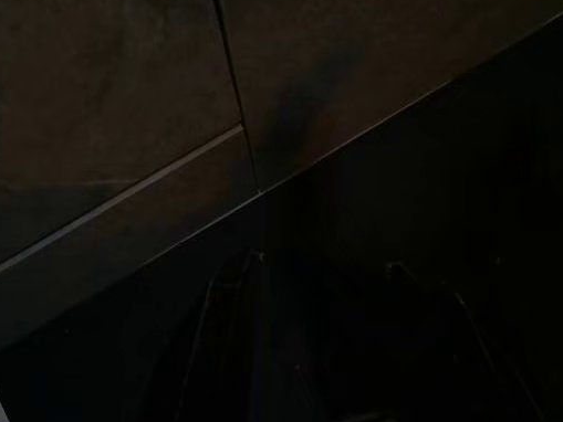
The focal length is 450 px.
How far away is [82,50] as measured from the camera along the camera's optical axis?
0.638 feet

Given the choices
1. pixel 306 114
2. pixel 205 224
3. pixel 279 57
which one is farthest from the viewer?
pixel 205 224

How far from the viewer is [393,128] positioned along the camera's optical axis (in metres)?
0.679

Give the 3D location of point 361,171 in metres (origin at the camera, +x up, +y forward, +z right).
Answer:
(0.060, 0.669, 0.120)

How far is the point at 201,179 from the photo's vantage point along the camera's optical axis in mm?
420

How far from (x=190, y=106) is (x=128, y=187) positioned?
0.098 meters

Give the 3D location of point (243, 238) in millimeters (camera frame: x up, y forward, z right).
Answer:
(-39, 656, -54)

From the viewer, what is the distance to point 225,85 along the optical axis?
0.950 feet

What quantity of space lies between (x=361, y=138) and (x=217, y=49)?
0.457 m

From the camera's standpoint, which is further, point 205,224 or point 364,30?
point 205,224

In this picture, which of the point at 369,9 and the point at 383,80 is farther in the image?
the point at 383,80

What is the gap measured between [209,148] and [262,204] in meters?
0.301

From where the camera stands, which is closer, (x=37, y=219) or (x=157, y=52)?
(x=157, y=52)

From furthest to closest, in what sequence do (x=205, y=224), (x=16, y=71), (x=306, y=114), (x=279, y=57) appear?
(x=205, y=224), (x=306, y=114), (x=279, y=57), (x=16, y=71)

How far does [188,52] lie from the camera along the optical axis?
238 mm

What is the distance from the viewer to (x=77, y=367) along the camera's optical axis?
646mm

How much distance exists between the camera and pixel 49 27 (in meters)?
0.174

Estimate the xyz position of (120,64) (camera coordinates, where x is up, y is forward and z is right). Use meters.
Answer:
(0.070, 0.216, -0.077)

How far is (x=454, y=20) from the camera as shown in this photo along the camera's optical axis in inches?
16.41

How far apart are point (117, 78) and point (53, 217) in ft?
0.461

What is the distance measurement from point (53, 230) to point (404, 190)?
1.581 ft

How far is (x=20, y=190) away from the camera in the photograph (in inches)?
10.42

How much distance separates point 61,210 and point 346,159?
17.41 inches
